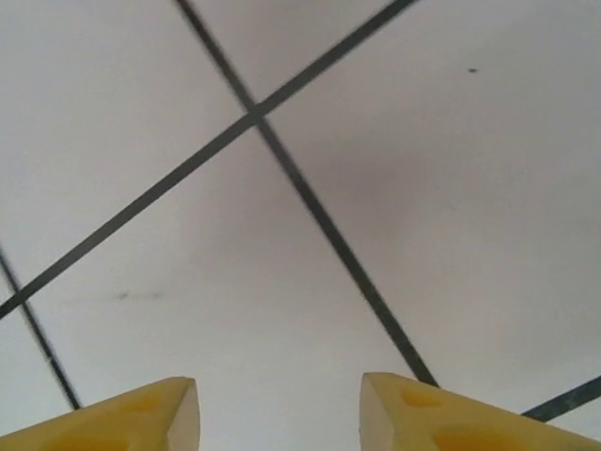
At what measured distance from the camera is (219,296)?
0.492 ft

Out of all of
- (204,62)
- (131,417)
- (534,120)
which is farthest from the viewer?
(204,62)

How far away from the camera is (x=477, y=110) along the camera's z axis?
129 millimetres

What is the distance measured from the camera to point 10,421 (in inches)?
6.84

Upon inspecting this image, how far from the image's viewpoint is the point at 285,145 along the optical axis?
5.61 inches

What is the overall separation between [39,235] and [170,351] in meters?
0.058

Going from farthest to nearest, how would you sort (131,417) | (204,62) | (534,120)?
(204,62)
(534,120)
(131,417)

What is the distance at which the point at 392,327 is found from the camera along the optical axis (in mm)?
137

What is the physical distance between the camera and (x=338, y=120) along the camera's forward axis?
0.453 ft

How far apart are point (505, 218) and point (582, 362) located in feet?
0.120

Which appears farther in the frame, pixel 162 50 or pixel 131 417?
pixel 162 50

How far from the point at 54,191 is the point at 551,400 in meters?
0.150

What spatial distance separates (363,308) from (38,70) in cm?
12.5

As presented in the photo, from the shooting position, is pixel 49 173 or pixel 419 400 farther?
pixel 49 173

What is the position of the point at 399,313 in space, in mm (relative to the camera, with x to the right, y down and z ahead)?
(24, 22, 136)

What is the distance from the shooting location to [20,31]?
0.542ft

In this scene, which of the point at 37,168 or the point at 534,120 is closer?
the point at 534,120

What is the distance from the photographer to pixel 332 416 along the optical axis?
14.2 centimetres

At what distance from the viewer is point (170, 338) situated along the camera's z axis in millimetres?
155

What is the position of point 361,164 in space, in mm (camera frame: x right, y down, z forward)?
(15, -16, 137)

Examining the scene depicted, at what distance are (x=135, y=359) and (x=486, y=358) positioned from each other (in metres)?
0.098

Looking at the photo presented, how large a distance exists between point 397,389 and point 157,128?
104 millimetres

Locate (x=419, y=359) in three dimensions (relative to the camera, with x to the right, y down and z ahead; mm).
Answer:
(29, 33, 136)
